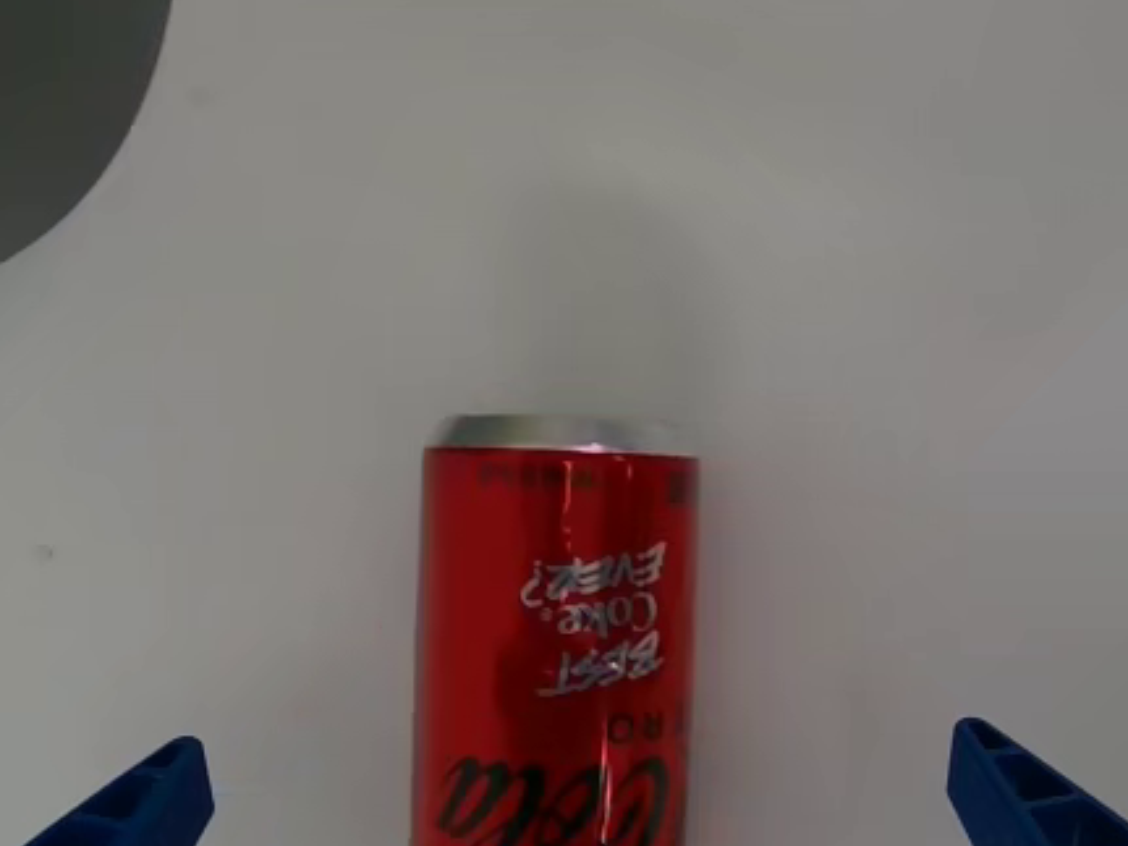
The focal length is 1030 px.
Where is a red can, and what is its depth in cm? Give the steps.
Pixel: (553, 632)
Edges: (418, 717), (687, 727)
Size in pixels = √((687 − 418)² + (727 − 717)²) = 269 px
Real size ≈ 4.8 cm
Depth = focal length × real size ÷ size in pixels = 1030 × 4.8 ÷ 269 = 18.4 cm
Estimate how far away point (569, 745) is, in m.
0.172
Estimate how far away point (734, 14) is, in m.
0.214
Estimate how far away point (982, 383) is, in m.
0.198
